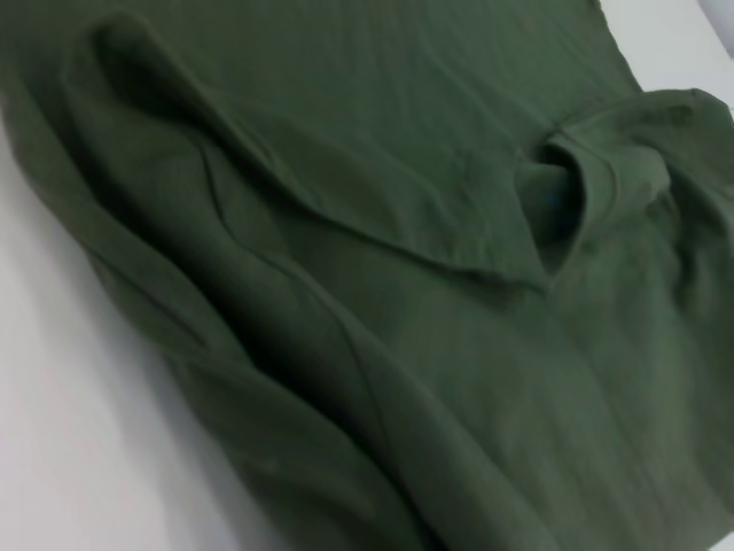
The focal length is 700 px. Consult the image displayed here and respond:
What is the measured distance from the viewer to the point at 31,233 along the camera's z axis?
194mm

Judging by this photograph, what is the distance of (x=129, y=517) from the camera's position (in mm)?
174

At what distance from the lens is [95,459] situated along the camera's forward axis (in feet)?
0.578

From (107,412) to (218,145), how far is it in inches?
4.27

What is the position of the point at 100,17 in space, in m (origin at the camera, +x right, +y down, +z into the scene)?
(-0.089, -0.090, 0.243)

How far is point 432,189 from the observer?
1.031 feet

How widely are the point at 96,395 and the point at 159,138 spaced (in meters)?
0.093

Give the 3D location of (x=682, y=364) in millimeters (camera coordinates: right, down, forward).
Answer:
(170, 44, 371)

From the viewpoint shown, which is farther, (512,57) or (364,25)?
(512,57)

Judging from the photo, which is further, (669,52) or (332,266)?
(669,52)

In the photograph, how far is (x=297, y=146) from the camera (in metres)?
0.275

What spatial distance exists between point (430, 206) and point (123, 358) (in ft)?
0.521

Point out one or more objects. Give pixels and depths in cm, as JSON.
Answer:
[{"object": "collar", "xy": [574, 195], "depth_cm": 38.0}]

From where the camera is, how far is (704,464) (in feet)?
1.126

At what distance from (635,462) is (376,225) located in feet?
0.511

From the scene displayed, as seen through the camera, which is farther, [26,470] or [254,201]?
[254,201]

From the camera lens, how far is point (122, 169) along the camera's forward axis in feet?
0.718

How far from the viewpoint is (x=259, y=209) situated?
0.251m
